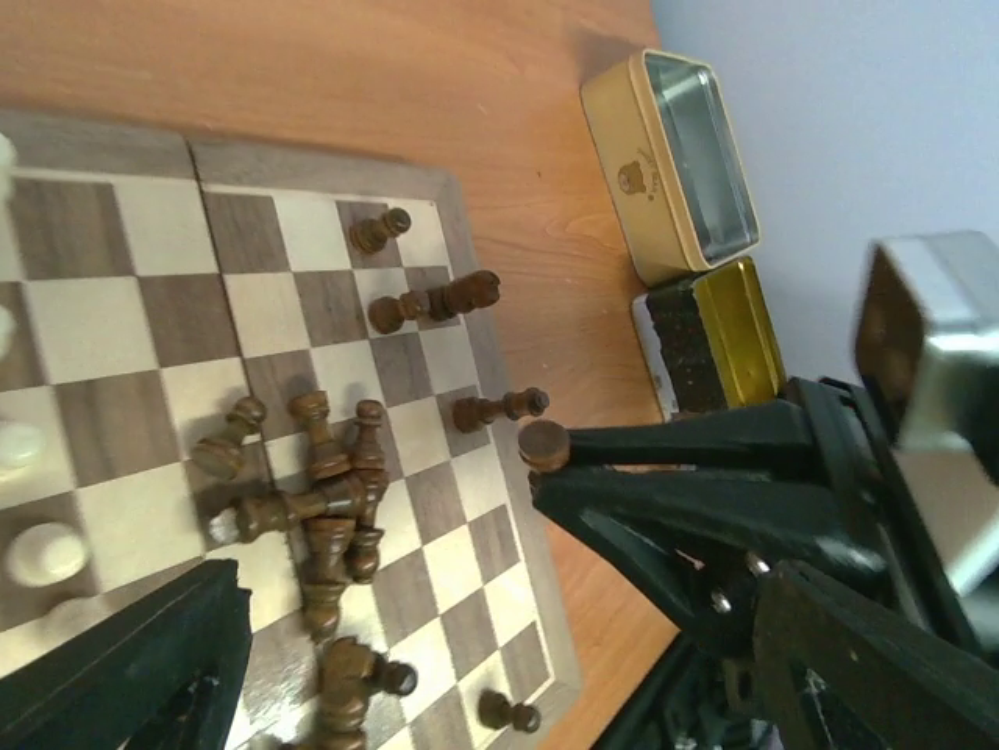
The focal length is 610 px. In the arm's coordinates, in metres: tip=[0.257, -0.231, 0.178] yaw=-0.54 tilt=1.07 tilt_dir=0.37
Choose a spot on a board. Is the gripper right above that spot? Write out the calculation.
Board: at (181, 277)
Where the gripper would land: (159, 592)
Error right in the image ≈ -0.012 m (measured parallel to the ground, though from here the point appears right of the landing spot)
Error up in the image ≈ 0.101 m
Image right, in the arm's axes = (cos(yaw), sin(yaw)) = (cos(-0.54), sin(-0.54)) = (0.858, -0.514)
Image up, in the arm's axes = (-sin(yaw), cos(yaw)) = (0.514, 0.858)
Move = error right × image right + error up × image up = -0.012 × (0.858, -0.514) + 0.101 × (0.514, 0.858) = (0.042, 0.093) m
Goal = tip + move = (0.257, -0.231) + (0.042, 0.093) = (0.299, -0.138) m
Length of the move = √(0.042² + 0.093²) = 0.102 m
Lined up (within 0.02 m)? 0.102 ≥ 0.02, so no
